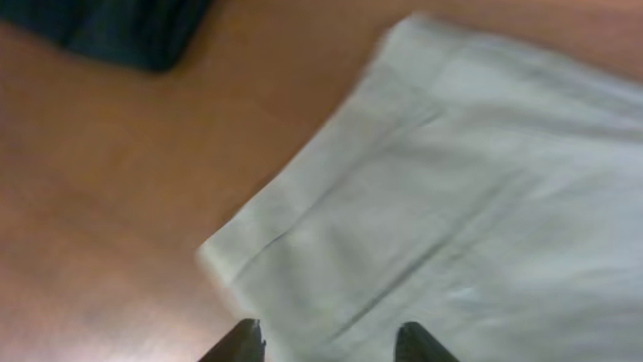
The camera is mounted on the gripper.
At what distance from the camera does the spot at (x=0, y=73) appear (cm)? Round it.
46cm

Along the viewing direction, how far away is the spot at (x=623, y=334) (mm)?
192mm

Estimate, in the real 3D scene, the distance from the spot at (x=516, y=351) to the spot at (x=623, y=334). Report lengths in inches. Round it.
2in

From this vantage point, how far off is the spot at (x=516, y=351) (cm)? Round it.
21cm

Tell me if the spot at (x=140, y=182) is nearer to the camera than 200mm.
no

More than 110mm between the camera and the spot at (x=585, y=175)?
yes

